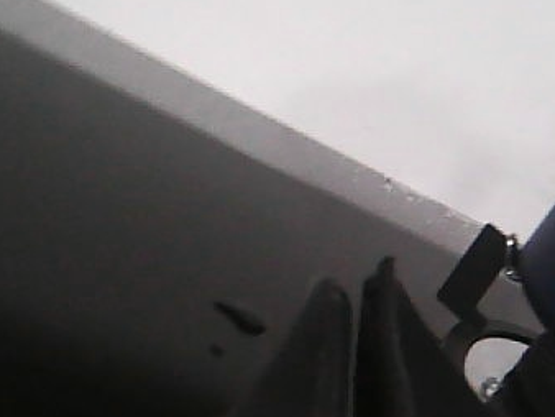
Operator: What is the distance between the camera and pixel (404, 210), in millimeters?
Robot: 567 mm
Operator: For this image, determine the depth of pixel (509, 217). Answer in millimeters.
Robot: 640 mm
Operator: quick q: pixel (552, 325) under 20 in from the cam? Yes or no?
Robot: yes
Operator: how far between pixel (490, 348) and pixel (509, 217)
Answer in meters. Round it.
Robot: 0.23 m
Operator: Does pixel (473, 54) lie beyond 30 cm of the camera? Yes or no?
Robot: yes
